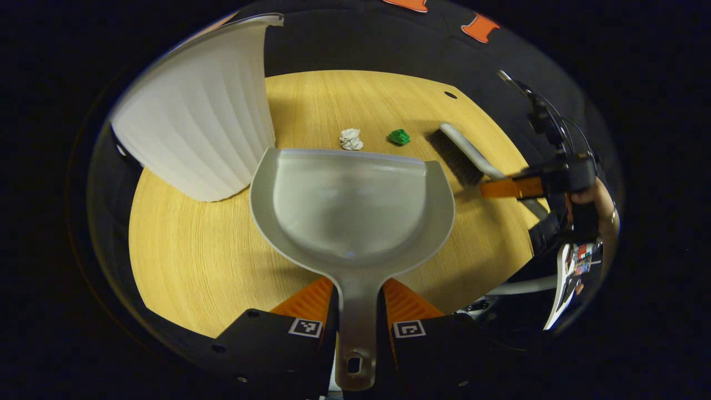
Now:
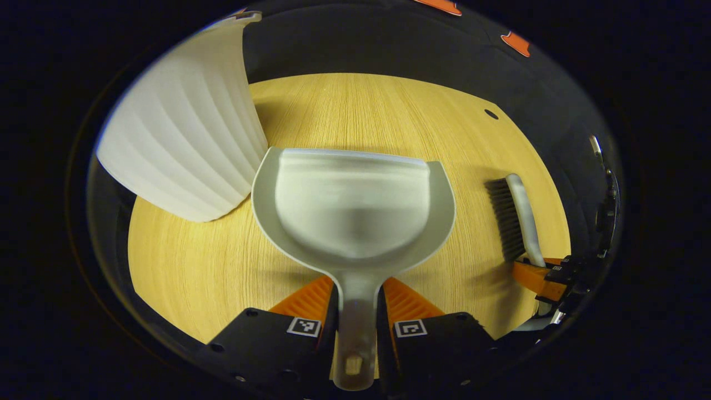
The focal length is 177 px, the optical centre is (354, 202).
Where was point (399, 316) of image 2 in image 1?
on the gripper
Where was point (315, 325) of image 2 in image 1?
on the gripper
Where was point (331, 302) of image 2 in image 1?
on the gripper
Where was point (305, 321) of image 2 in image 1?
on the gripper
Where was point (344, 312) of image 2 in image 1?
on the gripper
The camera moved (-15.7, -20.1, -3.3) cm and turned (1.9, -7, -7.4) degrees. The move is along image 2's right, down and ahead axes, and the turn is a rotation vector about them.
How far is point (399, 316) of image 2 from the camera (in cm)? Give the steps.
Same point in image 1: it moves with the camera, so can't triangulate
Depth ≈ 7.7 cm
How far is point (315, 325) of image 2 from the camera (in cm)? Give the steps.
Same point in image 1: it moves with the camera, so can't triangulate
Depth ≈ 6.4 cm
